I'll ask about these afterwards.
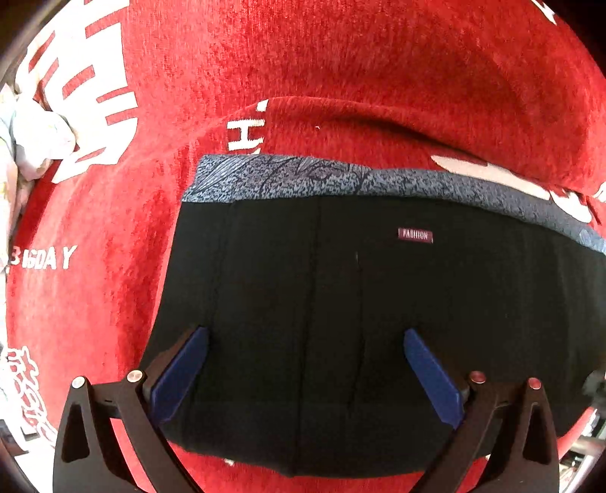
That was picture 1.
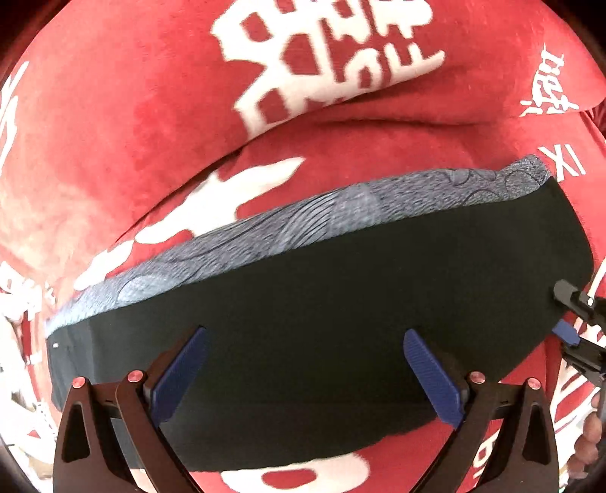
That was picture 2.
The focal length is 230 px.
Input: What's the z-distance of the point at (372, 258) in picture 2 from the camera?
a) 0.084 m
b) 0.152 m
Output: b) 0.152 m
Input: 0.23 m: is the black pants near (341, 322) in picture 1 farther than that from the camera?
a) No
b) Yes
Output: a) No
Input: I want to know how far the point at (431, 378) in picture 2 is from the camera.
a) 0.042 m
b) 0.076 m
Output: b) 0.076 m
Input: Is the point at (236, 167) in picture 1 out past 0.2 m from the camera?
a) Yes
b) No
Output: b) No
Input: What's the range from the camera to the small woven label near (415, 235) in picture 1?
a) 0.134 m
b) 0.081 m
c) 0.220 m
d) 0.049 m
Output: a) 0.134 m
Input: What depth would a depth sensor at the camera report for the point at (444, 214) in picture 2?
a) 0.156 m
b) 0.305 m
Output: a) 0.156 m
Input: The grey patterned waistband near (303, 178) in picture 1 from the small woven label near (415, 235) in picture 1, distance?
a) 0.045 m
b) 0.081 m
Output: b) 0.081 m
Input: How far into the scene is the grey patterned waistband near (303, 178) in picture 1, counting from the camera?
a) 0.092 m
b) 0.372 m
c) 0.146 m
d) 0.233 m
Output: c) 0.146 m
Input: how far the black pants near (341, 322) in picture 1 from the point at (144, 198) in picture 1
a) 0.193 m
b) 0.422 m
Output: a) 0.193 m
